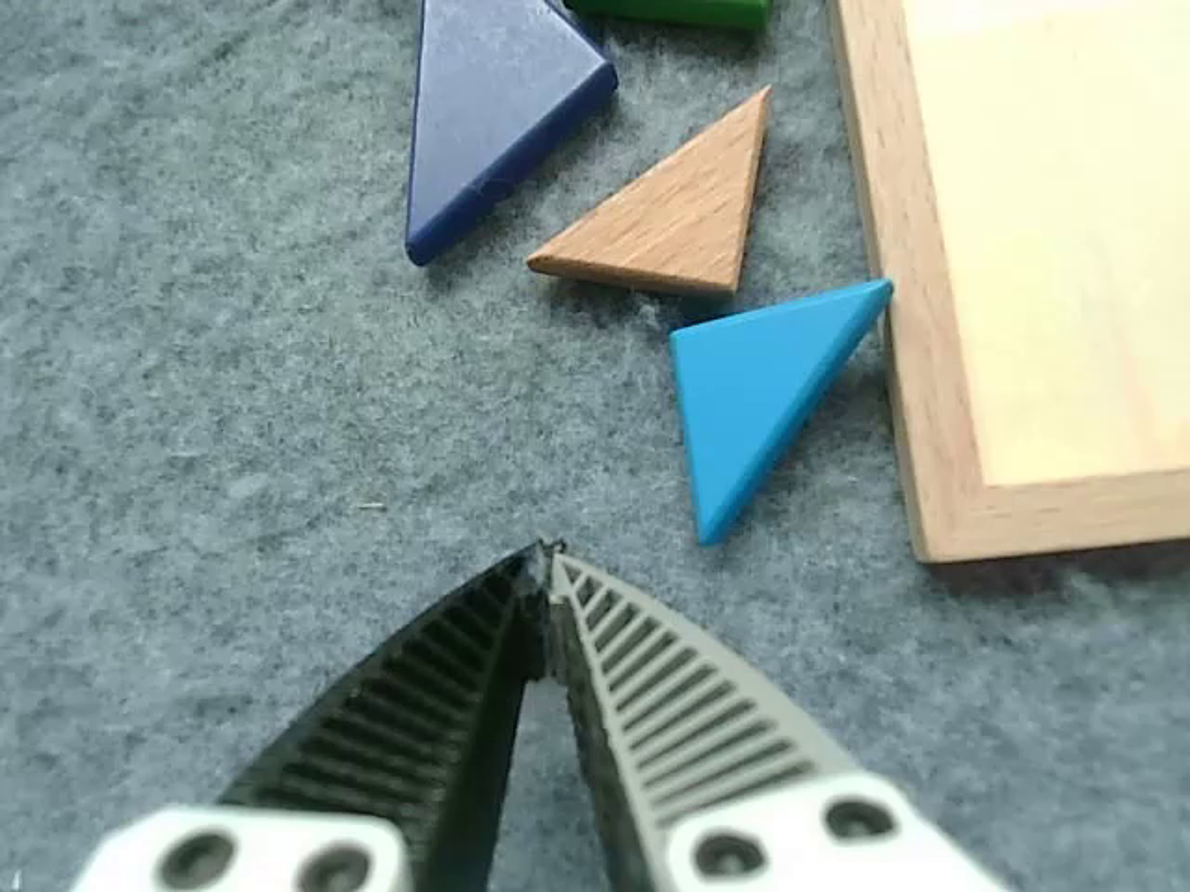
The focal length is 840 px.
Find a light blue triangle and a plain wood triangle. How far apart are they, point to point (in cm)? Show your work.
Light blue triangle: pixel (753, 391), depth ≈ 12.7 cm
Plain wood triangle: pixel (677, 212), depth ≈ 13.2 cm
Offset in the image plane ≈ 3.0 cm
Depth offset = 13.2 - 12.7 = 0.5 cm
Distance = √(offset in the image plane² + depth offset²) = √(3.0² + 0.5²) = 3.0 cm
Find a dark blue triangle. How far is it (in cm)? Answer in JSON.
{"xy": [489, 103], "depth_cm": 13.9}
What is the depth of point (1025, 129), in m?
0.132
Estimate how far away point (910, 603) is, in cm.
12.9
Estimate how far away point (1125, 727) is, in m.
0.123
